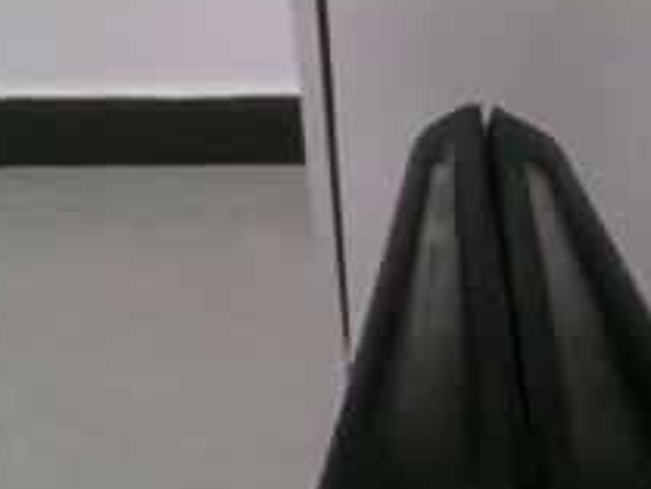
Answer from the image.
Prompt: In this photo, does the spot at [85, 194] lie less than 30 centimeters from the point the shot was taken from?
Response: nope

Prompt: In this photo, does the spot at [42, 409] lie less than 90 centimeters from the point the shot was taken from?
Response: yep

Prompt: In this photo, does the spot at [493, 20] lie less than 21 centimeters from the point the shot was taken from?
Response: nope

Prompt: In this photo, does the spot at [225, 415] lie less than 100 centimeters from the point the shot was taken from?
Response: yep

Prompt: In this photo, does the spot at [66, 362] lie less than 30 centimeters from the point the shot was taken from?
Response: nope

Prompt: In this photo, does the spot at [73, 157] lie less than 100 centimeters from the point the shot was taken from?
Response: yep

